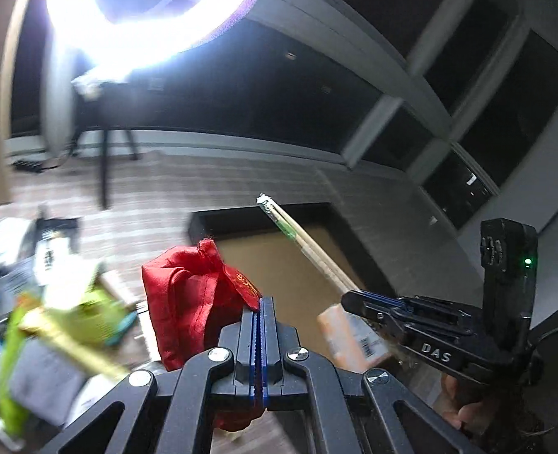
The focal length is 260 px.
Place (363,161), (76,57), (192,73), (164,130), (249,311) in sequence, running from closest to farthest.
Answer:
(249,311), (76,57), (192,73), (164,130), (363,161)

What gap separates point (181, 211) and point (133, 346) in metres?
0.231

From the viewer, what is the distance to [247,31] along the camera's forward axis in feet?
1.302

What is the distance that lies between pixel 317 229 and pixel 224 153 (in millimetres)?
275

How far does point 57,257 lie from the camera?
221 mm

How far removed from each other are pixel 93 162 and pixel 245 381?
1.547 ft

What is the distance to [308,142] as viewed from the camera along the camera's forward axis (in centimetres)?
75.7

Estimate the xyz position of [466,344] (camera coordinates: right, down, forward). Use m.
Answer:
(0.113, 0.067, 0.108)

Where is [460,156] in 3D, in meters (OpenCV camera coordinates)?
(1.024, -0.400, 1.119)

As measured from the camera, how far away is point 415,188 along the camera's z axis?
4.243 ft

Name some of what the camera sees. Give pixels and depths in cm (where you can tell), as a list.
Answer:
- yellow-green pack [85,308]: 18.2 cm
- chopsticks [305,241]
- red cloth bag [189,308]: 10.8 cm

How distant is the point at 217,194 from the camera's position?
464 mm

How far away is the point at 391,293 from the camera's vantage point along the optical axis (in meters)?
0.447

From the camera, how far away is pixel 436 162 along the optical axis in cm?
121.9

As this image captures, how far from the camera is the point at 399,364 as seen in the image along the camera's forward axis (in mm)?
316

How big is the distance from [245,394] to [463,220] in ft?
5.087

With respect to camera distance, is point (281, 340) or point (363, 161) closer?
point (281, 340)

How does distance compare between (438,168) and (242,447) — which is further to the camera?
(438,168)
